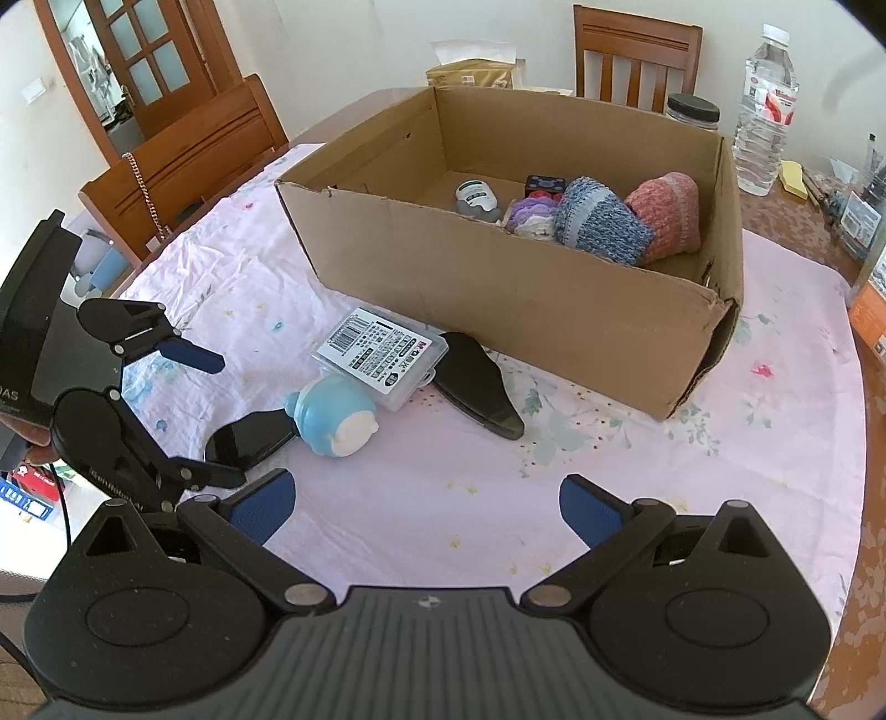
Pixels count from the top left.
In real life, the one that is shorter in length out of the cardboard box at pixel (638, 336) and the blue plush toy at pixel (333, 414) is the blue plush toy.
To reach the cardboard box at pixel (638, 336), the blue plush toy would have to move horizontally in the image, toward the right.
